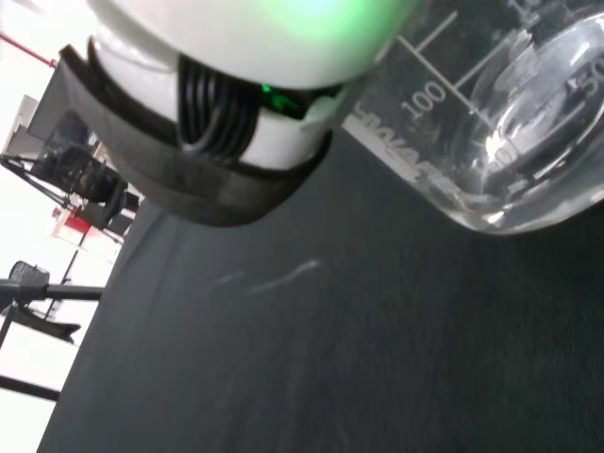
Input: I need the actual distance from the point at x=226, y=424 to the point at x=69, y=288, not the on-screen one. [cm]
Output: 59 centimeters
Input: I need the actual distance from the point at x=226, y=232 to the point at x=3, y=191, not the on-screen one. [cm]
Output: 530 centimeters
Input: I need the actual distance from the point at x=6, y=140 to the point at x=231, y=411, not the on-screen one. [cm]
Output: 639 centimeters
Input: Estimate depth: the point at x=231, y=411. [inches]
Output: 9 inches
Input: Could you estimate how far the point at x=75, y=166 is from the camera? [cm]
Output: 449 centimeters
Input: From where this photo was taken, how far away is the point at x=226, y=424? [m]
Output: 0.23 meters
